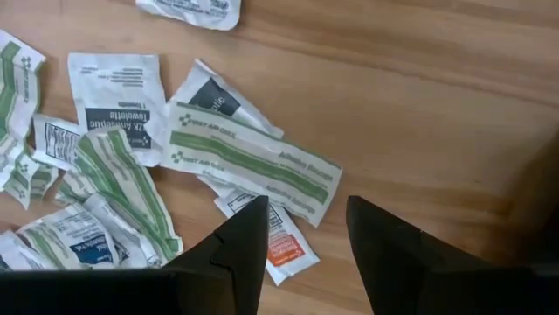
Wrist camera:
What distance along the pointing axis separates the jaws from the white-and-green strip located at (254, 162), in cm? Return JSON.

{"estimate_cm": 4.2}

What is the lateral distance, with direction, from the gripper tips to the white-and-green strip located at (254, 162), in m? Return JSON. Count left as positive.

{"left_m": 0.027}

